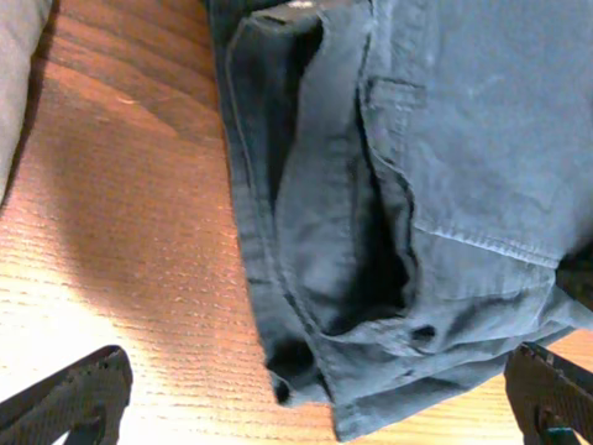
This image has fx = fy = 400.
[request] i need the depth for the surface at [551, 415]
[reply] about 75mm
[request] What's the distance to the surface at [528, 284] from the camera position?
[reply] about 235mm
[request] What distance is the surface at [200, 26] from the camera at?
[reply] about 192mm
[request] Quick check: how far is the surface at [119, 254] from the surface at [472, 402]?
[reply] about 238mm
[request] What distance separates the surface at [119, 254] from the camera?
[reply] about 179mm
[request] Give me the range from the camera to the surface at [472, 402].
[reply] about 262mm
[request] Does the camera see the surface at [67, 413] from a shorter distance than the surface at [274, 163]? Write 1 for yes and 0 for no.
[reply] 1
